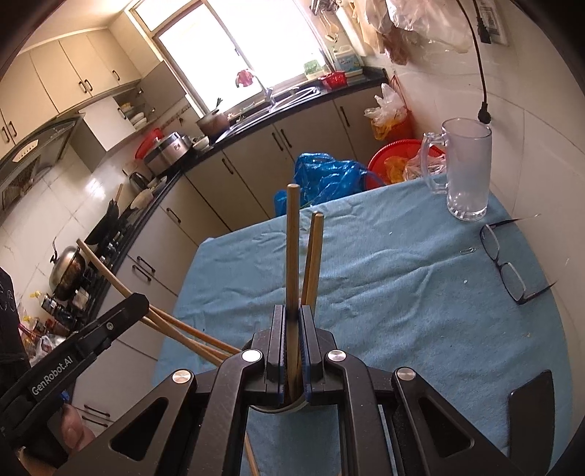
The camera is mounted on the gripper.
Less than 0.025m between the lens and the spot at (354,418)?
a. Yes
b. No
b
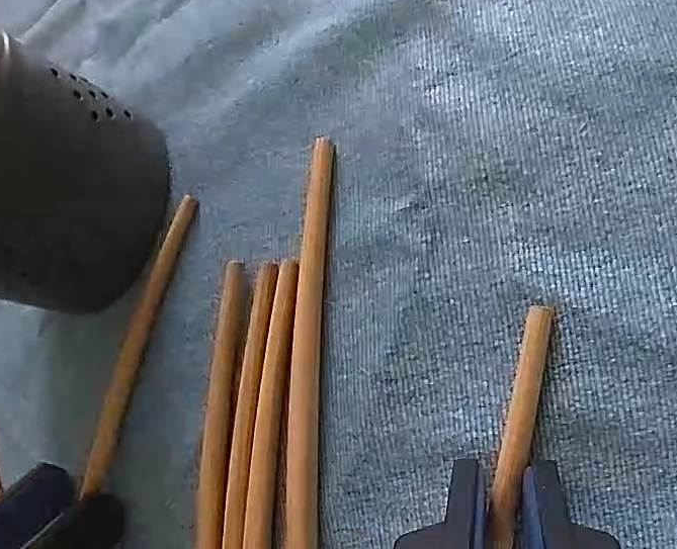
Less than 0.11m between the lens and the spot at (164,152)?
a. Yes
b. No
b
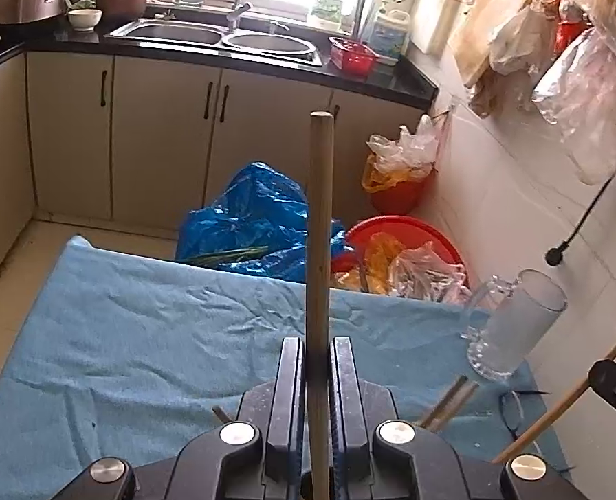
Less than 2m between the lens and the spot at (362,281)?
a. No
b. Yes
b
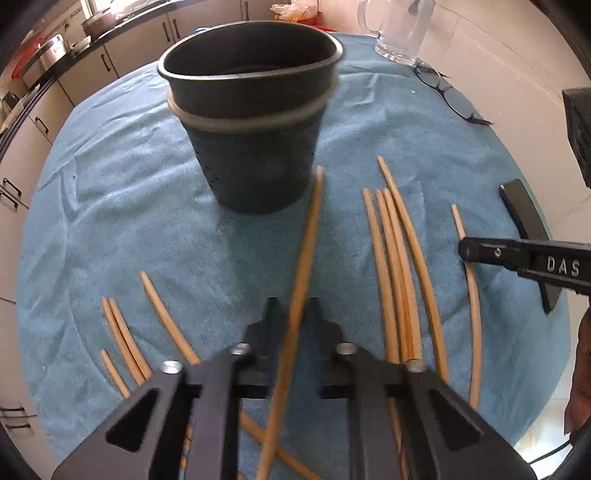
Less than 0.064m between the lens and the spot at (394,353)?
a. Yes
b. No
b
